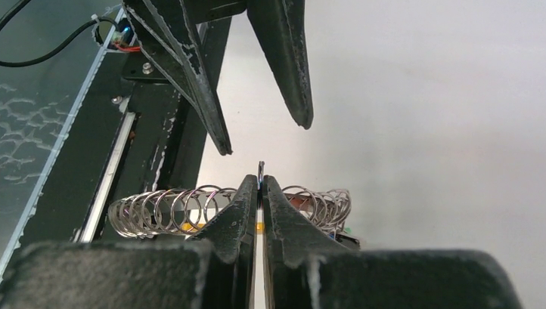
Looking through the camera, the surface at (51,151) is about 13.7 in away.
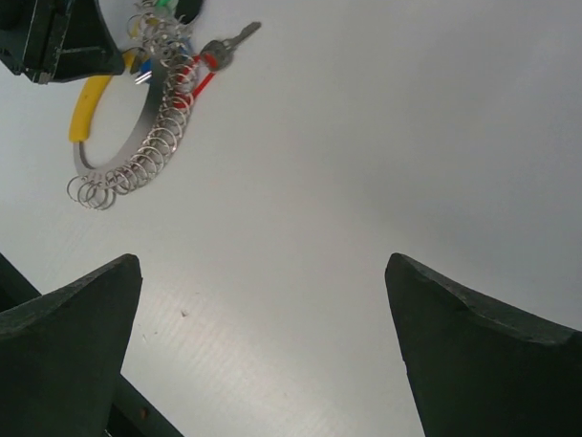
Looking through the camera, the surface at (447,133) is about 10.9 in away.
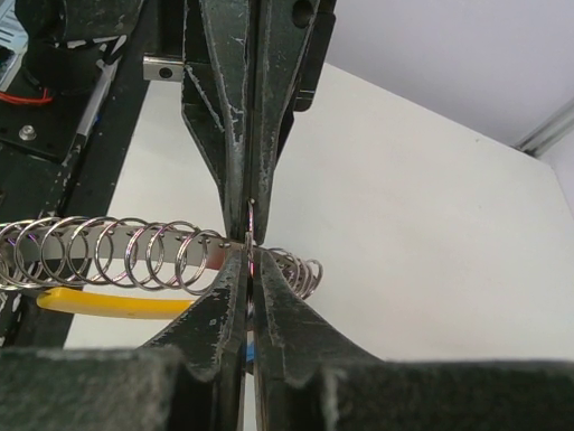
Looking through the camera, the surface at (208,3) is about 6.2 in away.
